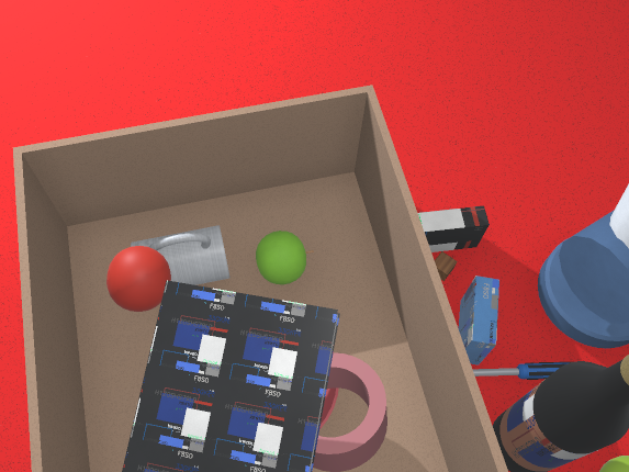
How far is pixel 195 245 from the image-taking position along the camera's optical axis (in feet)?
2.603

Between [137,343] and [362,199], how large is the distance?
1.117ft

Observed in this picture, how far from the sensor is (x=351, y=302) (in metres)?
0.838

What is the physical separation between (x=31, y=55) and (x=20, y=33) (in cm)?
4.8

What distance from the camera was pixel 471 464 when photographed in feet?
2.177

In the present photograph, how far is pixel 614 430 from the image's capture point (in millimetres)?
576

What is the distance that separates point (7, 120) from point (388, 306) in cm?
58.5

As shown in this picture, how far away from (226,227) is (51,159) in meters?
0.233

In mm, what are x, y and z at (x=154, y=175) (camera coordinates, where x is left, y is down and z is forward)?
(193, -73, 818)

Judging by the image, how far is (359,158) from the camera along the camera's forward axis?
87.8 cm

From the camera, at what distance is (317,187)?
911 millimetres

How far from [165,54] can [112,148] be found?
1.012ft

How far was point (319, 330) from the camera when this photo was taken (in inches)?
23.81

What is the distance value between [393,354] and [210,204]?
305mm

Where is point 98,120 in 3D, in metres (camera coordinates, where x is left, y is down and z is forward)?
(0.303, -0.162, 0.952)

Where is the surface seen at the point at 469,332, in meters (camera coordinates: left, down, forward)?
(-0.172, 0.107, 0.762)

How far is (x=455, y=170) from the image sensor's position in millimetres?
935

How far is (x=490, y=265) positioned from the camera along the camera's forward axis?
87.1cm
